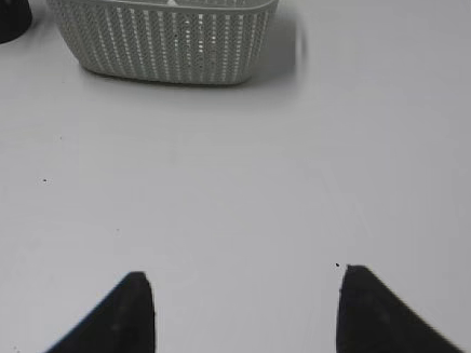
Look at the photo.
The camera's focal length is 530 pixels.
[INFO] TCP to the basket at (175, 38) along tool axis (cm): 35.5
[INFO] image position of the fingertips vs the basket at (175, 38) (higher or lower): lower
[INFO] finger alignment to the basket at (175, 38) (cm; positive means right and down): (-5.4, -1.4)
